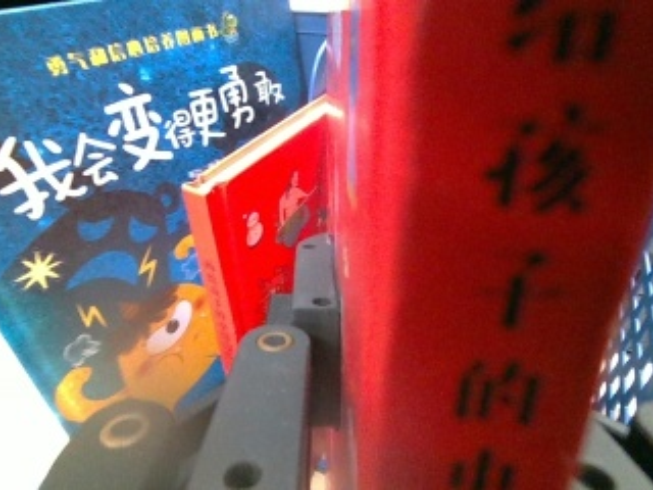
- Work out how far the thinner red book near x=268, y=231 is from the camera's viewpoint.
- 17.2 cm
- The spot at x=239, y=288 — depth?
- 16.4 cm
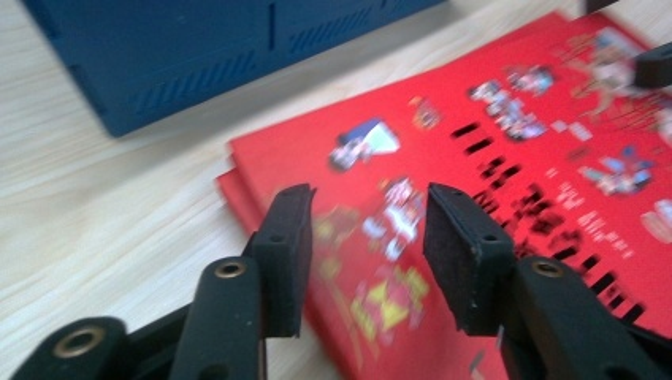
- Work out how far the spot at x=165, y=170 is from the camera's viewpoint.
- 15.0 cm
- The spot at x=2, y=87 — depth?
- 15.5 cm
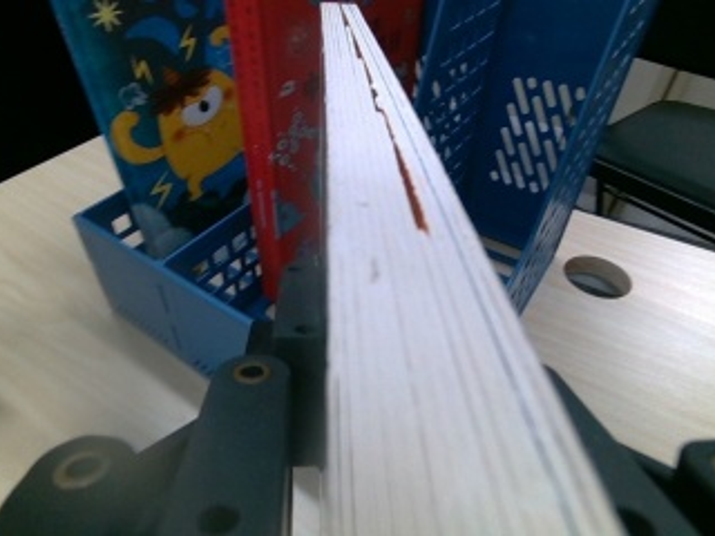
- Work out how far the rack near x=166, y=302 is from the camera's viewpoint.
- 28.1 cm
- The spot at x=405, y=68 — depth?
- 36.9 cm
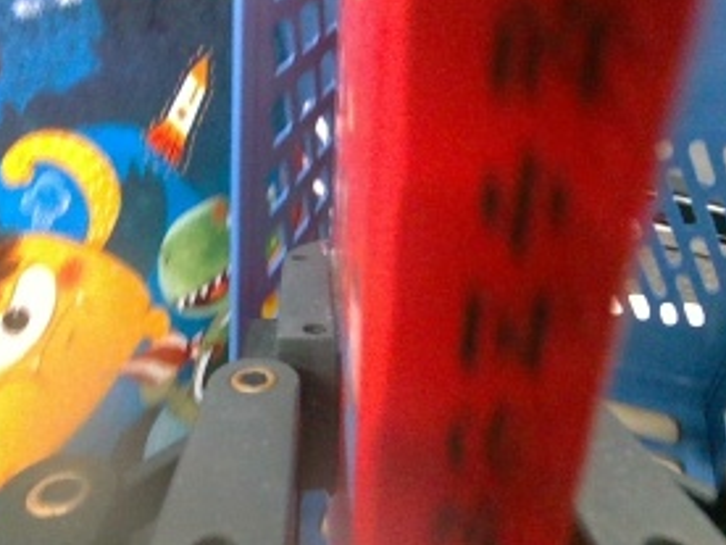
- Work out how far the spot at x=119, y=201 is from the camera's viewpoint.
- 18.6 cm
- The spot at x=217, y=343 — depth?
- 24.2 cm
